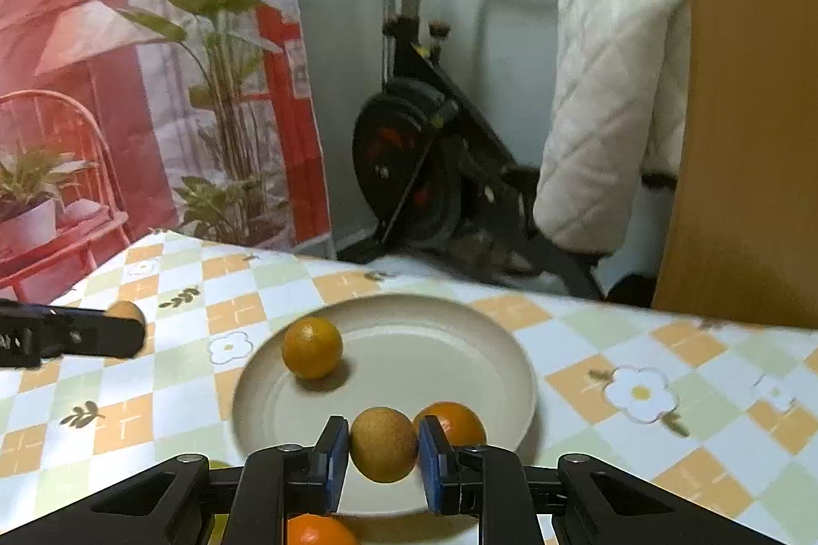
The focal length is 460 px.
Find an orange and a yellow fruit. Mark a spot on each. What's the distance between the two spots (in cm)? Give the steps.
Orange: at (313, 344), depth: about 31.0 cm
Yellow fruit: at (382, 435), depth: about 13.3 cm
Difference across the image: about 5.1 cm
Depth difference = 31.0 - 13.3 = 17.7 cm
Total distance = sqrt(difference across the image^2 + depth difference^2) = sqrt(5.1^2 + 17.7^2) = 18.4 cm
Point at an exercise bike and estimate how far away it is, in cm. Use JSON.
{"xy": [433, 168], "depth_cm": 115.3}
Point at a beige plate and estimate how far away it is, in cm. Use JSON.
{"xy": [413, 352], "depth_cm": 33.8}
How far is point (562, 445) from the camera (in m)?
0.263
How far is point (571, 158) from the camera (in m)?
0.617
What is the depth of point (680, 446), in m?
0.243
